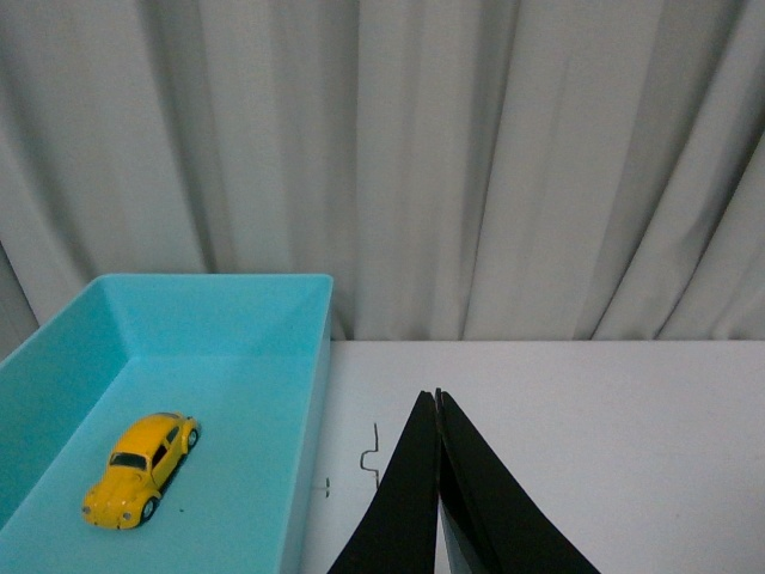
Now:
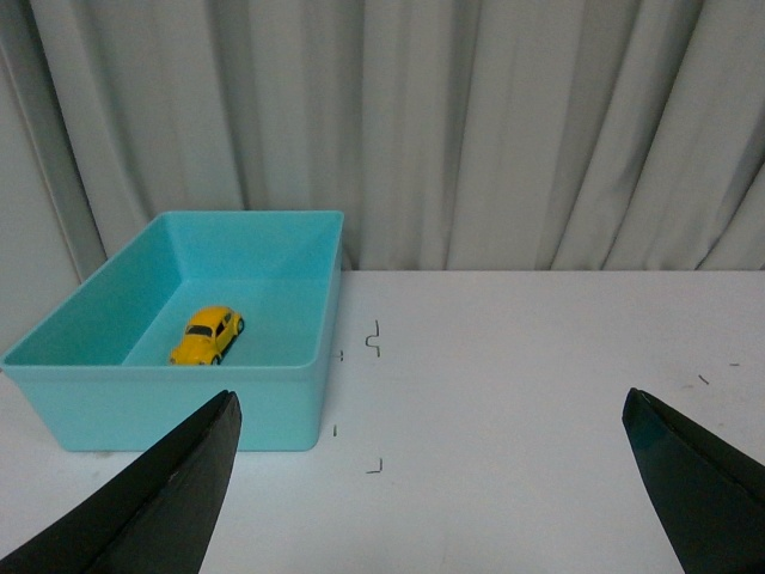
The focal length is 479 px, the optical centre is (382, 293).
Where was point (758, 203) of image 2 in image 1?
out of view
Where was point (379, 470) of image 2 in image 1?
hidden
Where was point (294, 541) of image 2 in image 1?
out of view
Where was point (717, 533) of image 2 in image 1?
on the gripper
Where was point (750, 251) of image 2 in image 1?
out of view
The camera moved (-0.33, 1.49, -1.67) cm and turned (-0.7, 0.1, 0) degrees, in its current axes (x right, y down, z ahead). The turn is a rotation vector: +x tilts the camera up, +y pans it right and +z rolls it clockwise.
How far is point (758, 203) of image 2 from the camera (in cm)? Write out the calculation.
Match in image 1: out of view, so can't triangulate
Estimated depth: about 60.6 cm
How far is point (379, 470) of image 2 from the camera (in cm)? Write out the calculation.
Match in image 1: hidden, so can't triangulate
Estimated depth: about 39.2 cm
